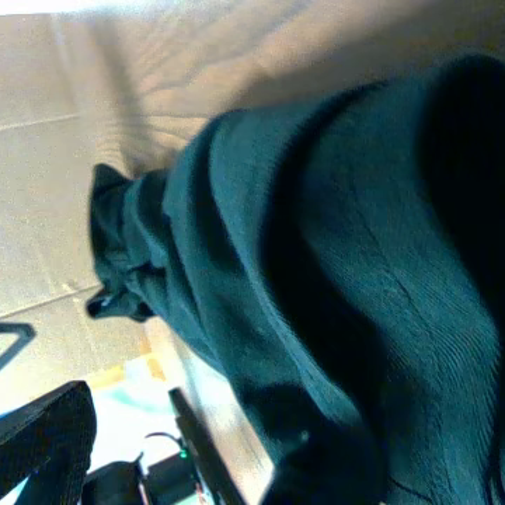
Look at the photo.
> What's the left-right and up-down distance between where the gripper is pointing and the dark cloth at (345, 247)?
You point straight at the dark cloth at (345, 247) after moving 0.6 cm to the right and 3.4 cm up.
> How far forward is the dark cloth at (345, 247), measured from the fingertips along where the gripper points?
The along-axis distance from the fingertips to the dark cloth at (345, 247) works out to 1.0 cm.
